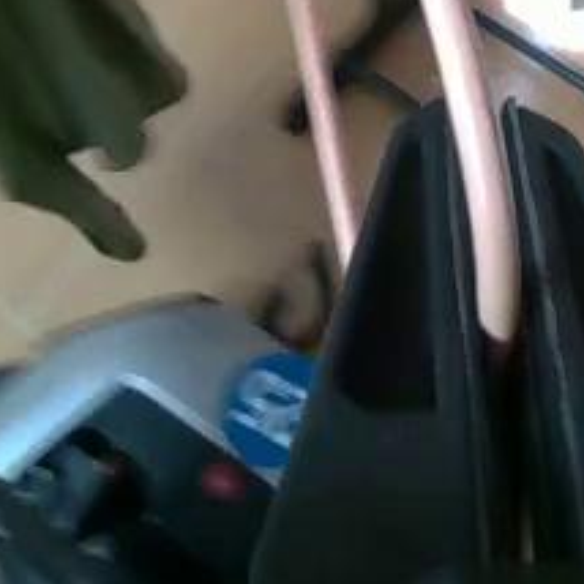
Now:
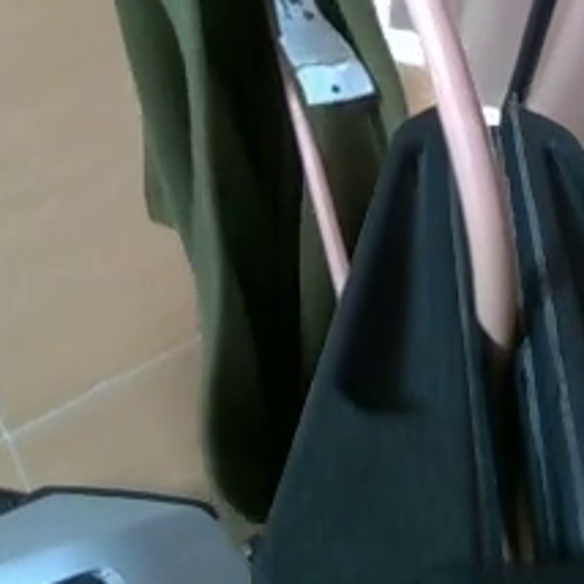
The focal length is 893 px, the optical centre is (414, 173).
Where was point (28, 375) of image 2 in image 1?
[11, 261]
